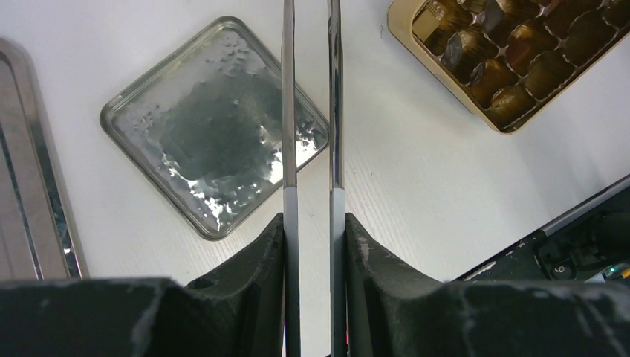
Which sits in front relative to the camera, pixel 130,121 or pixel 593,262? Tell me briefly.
Closer: pixel 130,121
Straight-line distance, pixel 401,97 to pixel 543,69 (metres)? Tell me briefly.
Somewhere around 0.157 meters.
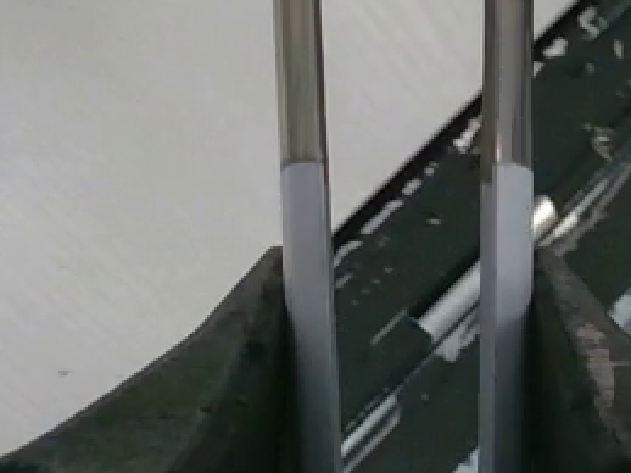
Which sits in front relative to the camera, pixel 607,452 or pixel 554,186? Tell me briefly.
Closer: pixel 607,452
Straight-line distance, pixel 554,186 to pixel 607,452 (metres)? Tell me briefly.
Somewhere around 0.337 meters.
